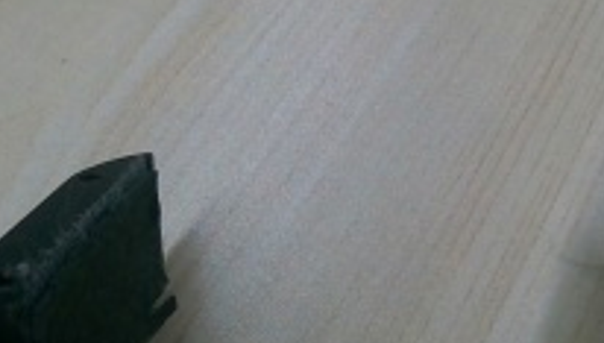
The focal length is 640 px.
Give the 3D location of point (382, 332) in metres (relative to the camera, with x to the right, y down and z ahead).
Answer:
(0.013, 0.025, 0.100)

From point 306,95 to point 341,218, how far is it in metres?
0.026

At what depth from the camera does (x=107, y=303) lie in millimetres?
76

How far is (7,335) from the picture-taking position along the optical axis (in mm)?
63

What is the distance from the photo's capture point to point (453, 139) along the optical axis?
11.4cm

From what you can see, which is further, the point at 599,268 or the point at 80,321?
the point at 599,268

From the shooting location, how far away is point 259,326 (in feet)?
0.333

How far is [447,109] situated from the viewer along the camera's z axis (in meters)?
0.117

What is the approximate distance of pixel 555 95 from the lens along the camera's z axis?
117mm

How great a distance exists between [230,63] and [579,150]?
6.8 cm

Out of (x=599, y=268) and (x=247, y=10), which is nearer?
(x=599, y=268)

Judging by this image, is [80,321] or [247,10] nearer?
[80,321]

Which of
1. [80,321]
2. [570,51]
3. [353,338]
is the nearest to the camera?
[80,321]

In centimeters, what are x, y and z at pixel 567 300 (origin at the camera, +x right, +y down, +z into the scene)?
(4.3, 2.1, 10.0)

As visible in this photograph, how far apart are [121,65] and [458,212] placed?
70 millimetres

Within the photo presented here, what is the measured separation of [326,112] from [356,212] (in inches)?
0.81

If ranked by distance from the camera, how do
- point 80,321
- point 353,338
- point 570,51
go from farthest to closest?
1. point 570,51
2. point 353,338
3. point 80,321

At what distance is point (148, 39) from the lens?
0.421ft

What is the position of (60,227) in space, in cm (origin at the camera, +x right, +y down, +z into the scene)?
(-2.6, 0.6, 7.2)

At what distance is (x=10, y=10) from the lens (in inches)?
5.27

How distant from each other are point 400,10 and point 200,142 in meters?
0.048

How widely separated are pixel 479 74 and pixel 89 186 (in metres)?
0.075

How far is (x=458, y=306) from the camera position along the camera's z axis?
0.331 feet
